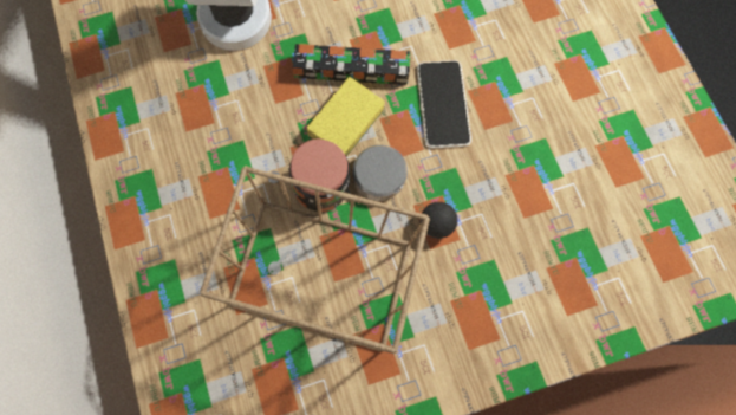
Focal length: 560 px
**Question:** depth check: the jar at (321, 172) beyond the phone at (443, 104)? Return JSON.
**Answer:** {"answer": false}

**Question:** distance from camera to the sponge at (346, 116)? Use centimeters. Return JSON.
**Answer:** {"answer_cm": 89}

**Question:** Tell me how far into the scene the box at (351, 64) sits, measured from the camera. Use centimeters. Return JSON.
**Answer:** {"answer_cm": 91}

**Question:** distance from the jar at (321, 172) to the sponge at (346, 116)? Use centimeters. Return JSON.
**Answer:** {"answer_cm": 14}

**Question:** Estimate how far from the lens pixel (388, 176) is. Use centimeters. Return JSON.
**Answer:** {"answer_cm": 87}

**Question:** Now determine: pixel (403, 313) or pixel (555, 258), which is farther from the camera? Return JSON.
**Answer:** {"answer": "pixel (555, 258)"}

